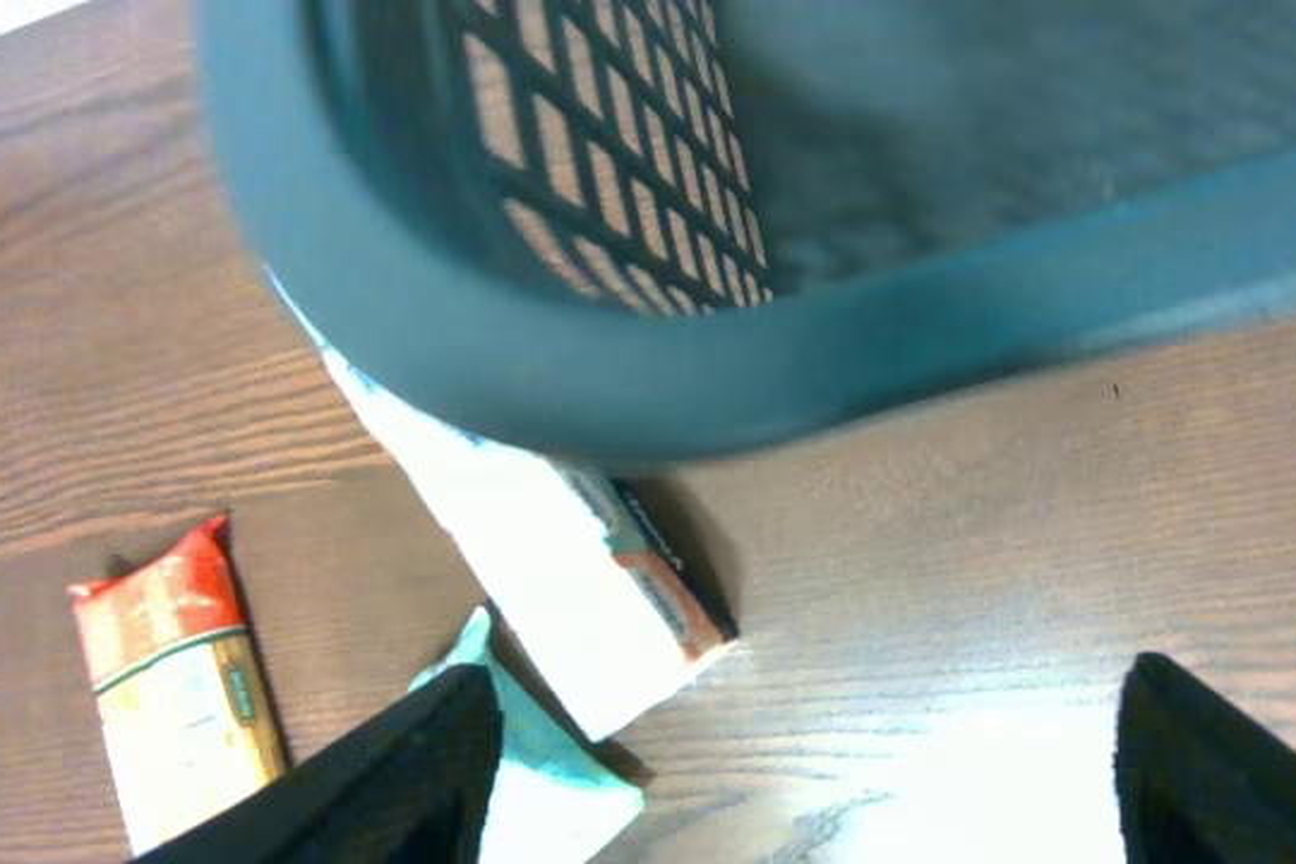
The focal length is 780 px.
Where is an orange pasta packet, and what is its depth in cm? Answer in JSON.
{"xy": [190, 733], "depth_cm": 38.2}
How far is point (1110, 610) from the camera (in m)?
0.327
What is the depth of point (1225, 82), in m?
0.311
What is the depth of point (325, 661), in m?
0.407
